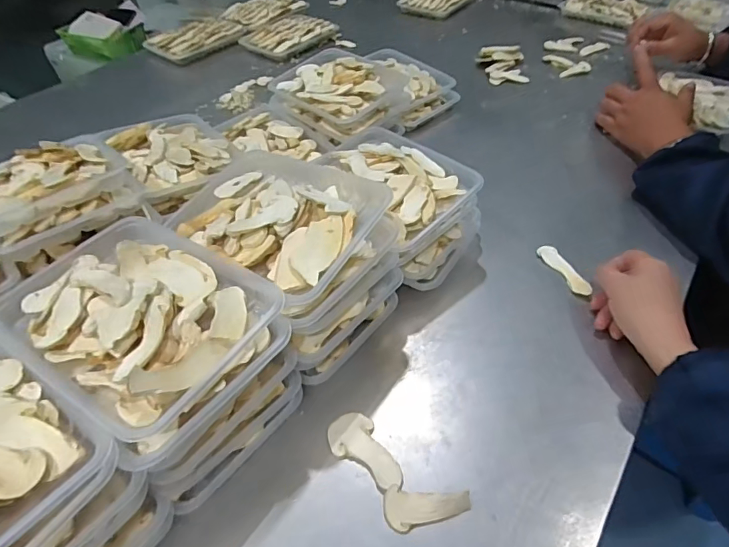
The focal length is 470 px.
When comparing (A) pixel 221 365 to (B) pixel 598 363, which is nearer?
(A) pixel 221 365

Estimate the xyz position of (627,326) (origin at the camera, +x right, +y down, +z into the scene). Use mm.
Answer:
(239, 48, 416)

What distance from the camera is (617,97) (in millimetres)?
706

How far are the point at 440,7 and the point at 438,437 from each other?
1054 mm

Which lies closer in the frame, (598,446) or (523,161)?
(598,446)

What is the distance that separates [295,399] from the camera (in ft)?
1.386

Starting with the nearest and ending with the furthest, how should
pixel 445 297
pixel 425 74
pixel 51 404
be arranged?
pixel 51 404, pixel 445 297, pixel 425 74

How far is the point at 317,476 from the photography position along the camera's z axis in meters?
0.386

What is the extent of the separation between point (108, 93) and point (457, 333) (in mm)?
912

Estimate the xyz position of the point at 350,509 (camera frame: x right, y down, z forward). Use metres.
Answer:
(-0.010, 0.182, 0.364)

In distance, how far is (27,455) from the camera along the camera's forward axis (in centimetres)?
27.8

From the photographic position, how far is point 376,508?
0.362 metres

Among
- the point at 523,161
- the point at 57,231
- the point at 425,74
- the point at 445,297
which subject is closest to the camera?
the point at 57,231

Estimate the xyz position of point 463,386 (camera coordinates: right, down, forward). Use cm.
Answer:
(9.3, 10.5, 43.3)

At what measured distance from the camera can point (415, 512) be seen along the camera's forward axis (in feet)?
1.167

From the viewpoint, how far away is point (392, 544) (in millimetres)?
345

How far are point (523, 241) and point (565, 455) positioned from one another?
26.4 cm

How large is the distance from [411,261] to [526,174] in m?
0.297

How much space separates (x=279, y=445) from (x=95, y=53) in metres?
2.278

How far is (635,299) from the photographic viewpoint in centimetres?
40.9

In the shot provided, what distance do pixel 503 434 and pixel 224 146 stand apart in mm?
461

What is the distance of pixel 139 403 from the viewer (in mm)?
306

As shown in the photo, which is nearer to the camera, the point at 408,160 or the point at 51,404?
the point at 51,404
